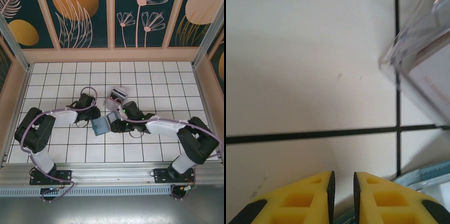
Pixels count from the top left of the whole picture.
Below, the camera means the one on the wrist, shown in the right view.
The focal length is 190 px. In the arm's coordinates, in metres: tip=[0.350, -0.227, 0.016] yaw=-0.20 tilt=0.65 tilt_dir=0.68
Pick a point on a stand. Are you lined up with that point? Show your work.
Stand: at (405, 49)
Spot straight below the gripper: (337, 174)
Error right in the picture: about 0.047 m
Error up in the picture: about 0.077 m
Picture right, in the arm's axes = (cos(yaw), sin(yaw)) = (cos(-0.20), sin(-0.20)) = (0.980, -0.199)
Picture up, in the arm's axes = (-sin(yaw), cos(yaw)) = (0.199, 0.980)
Move = error right * picture right + error up * picture up = 0.047 * (0.980, -0.199) + 0.077 * (0.199, 0.980) = (0.061, 0.066) m
Goal = tip + move = (0.350, -0.227) + (0.061, 0.066) = (0.411, -0.161) m
Length of the move = sqrt(0.061^2 + 0.066^2) = 0.090 m
Lined up (within 0.02 m)? 0.090 >= 0.02, so no
